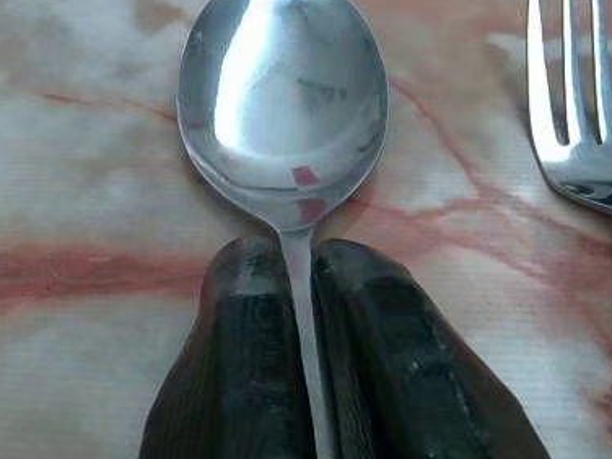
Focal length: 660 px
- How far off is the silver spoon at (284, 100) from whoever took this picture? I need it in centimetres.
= 12.8
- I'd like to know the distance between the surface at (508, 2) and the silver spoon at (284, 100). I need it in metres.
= 0.069
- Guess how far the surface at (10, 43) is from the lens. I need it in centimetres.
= 15.0
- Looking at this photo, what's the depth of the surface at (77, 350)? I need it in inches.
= 3.9
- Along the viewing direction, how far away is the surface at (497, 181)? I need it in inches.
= 4.9
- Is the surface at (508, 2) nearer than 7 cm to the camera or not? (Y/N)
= N
